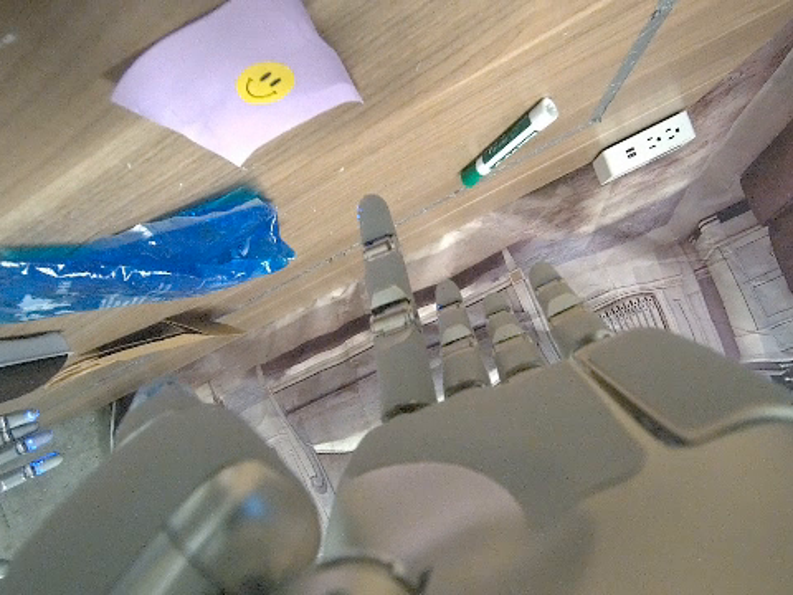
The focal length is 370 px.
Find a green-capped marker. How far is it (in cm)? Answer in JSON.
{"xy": [509, 139], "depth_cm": 33.4}
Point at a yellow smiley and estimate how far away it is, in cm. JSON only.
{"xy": [246, 76], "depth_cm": 14.7}
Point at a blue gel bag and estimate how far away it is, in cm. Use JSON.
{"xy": [131, 266], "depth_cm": 22.7}
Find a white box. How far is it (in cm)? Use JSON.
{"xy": [641, 146], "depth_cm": 60.1}
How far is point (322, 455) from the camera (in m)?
0.790
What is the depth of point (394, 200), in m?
0.391
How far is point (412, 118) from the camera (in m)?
0.242
